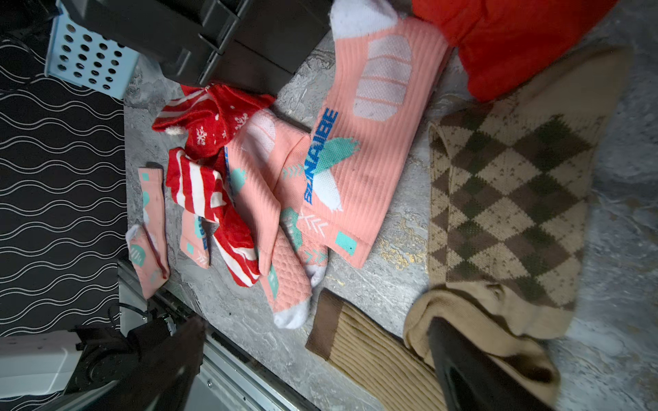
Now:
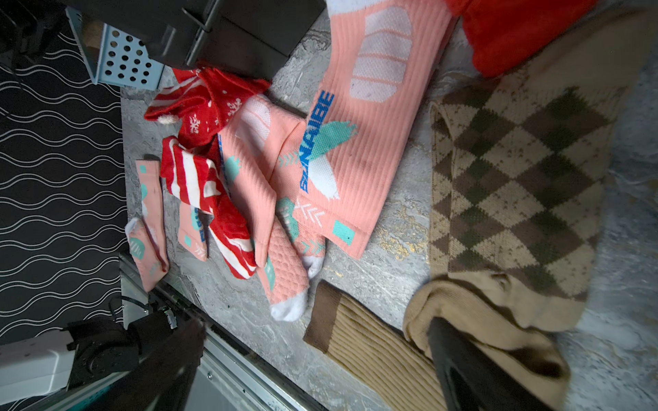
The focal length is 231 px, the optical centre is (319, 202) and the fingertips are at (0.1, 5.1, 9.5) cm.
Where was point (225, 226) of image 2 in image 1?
[231, 235]
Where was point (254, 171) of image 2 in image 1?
[259, 182]
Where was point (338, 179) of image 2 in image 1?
[341, 192]
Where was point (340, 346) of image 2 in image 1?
[342, 353]
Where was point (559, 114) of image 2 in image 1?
[546, 138]
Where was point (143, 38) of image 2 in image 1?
[158, 59]
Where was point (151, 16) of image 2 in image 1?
[167, 40]
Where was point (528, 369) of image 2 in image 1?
[521, 375]
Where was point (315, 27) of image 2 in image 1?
[319, 47]
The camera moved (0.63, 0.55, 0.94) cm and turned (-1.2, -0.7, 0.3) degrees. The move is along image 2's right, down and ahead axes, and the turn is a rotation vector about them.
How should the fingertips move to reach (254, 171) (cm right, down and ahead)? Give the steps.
In image 1: (259, 182)
Lens distortion: small
Corrected for the turn = (259, 182) rotated by (1.2, 0.7, -0.3) degrees = (262, 177)
Shift in x = 262 - 254 = 8 px, too small to triangulate
Depth by eye: about 24.6 cm
Right of the camera: about -7.0 cm
Down from the camera: about -3.1 cm
Offset = (right, down, depth) - fingertips = (-7.0, -3.1, 24.6) - (0.1, 5.1, 9.5) = (-7.1, -8.2, 15.1) cm
Is that point where the fingertips would close? no
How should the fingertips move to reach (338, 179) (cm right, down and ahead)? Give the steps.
In image 1: (341, 192)
Lens distortion: small
Corrected for the turn = (341, 192) rotated by (1.2, 0.7, -0.3) degrees = (344, 187)
Shift in y = 187 - 179 = 8 px, too small to triangulate
Depth by eye: about 19.7 cm
Right of the camera: about 1.6 cm
Down from the camera: about -1.8 cm
Offset = (right, down, depth) - fingertips = (1.6, -1.8, 19.7) - (0.1, 5.1, 9.5) = (1.5, -6.9, 10.2) cm
Is that point where the fingertips would close? no
